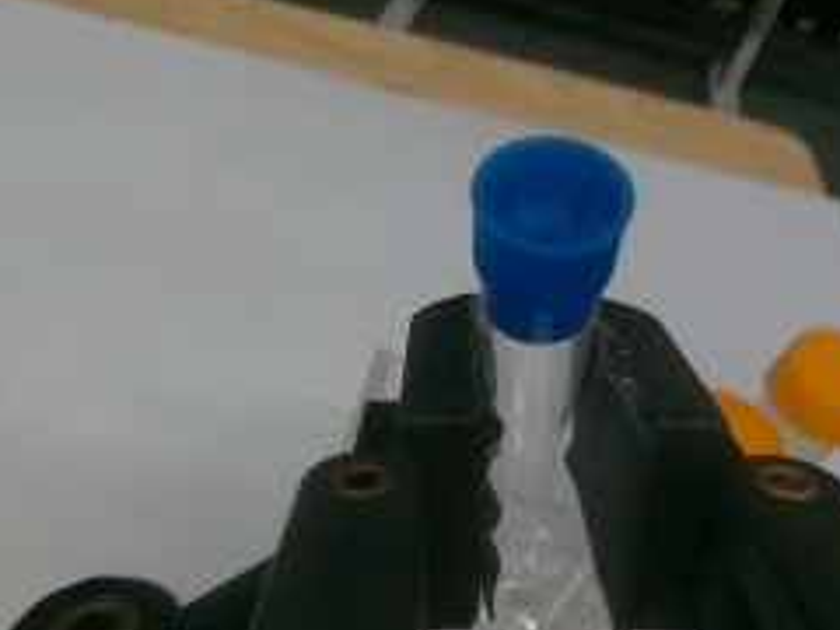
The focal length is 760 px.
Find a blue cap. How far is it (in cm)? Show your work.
Location: (551, 187)
Edge pixels: (474, 239), (617, 239)
Apparent size = 617 - 474 = 143 px
True size ≈ 1.2 cm
Depth = focal length · true size / apparent size = 760 · 1.2 / 143 = 6.4 cm
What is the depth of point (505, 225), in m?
0.07
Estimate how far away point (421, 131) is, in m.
0.37
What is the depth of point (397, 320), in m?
0.29
